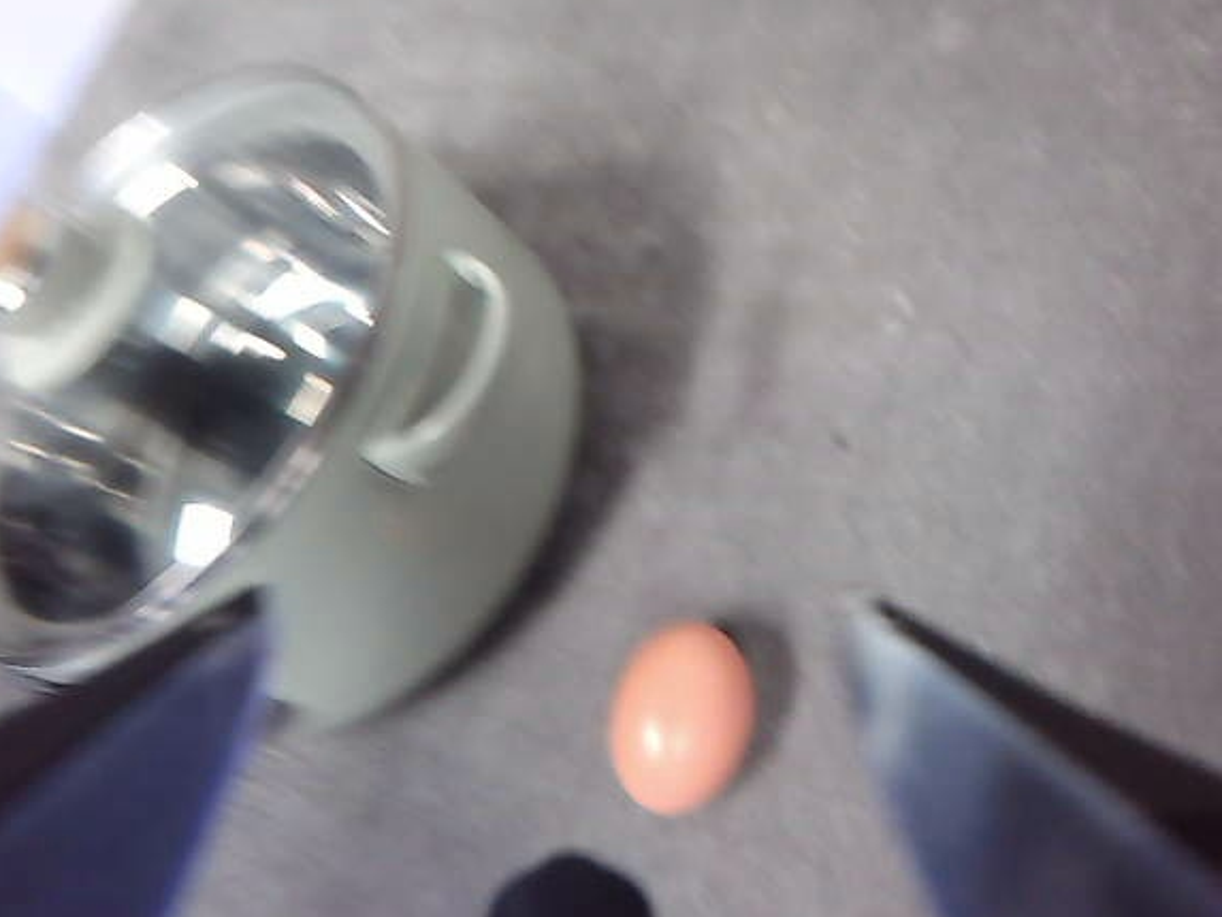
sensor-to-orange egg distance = 29 cm.
